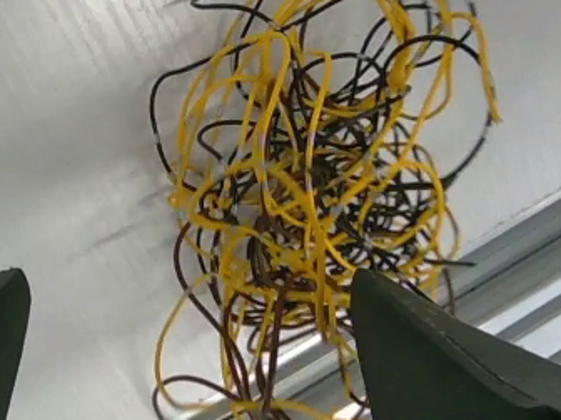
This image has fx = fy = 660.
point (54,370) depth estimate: 230 millimetres
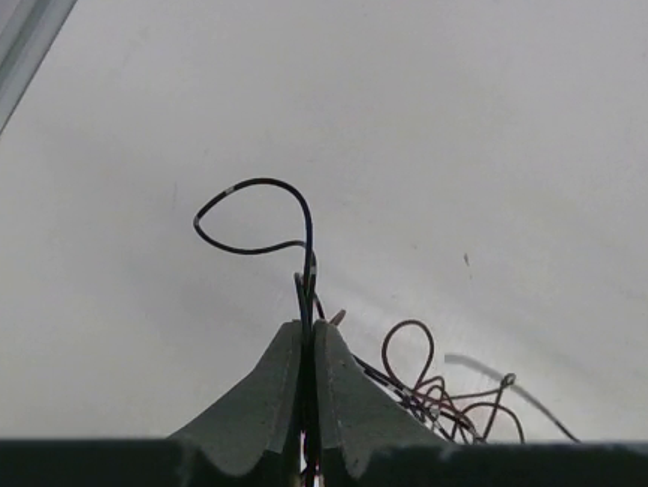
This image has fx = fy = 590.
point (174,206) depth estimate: 361 millimetres
